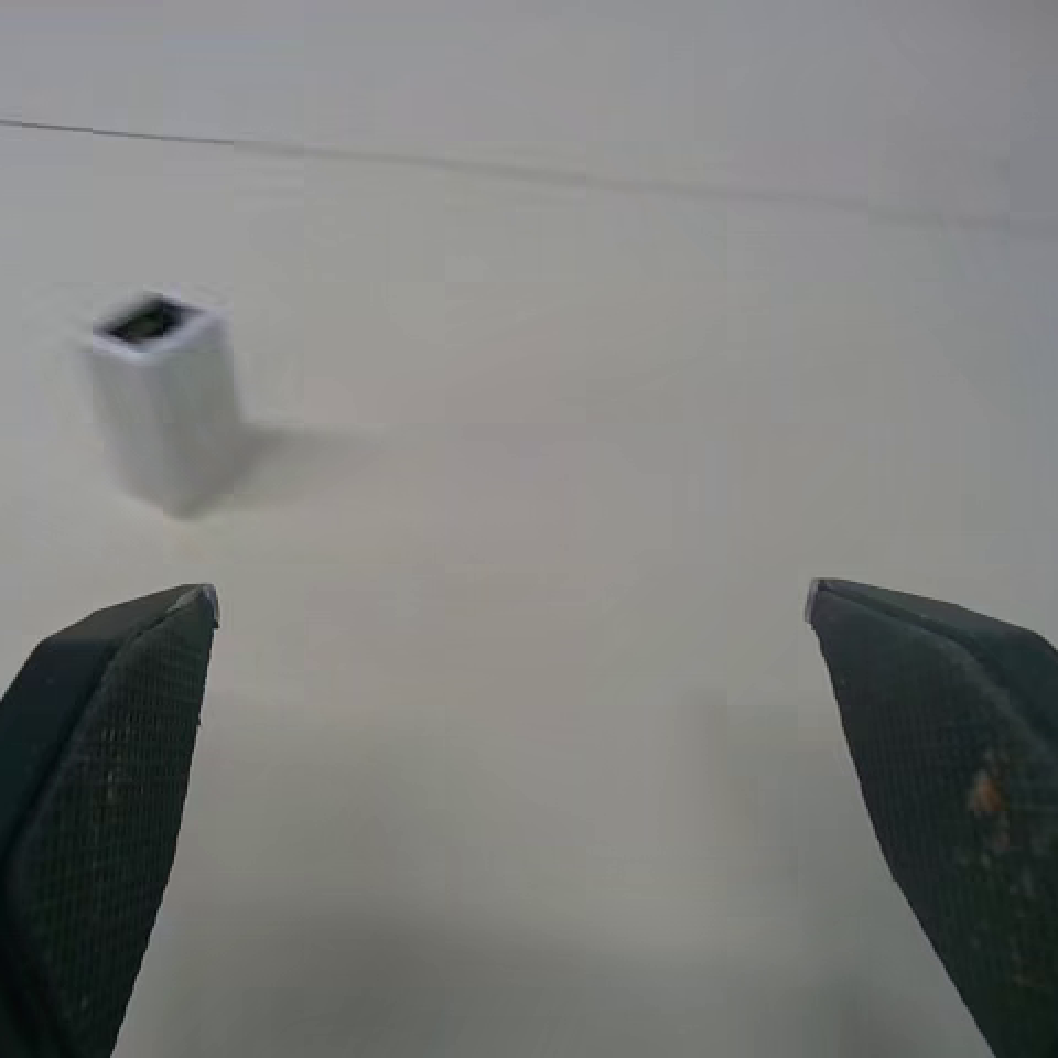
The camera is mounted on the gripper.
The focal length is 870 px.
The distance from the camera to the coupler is 13.9 centimeters.
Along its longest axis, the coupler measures 3.7 centimeters.
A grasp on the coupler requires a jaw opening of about 2.5 centimeters.
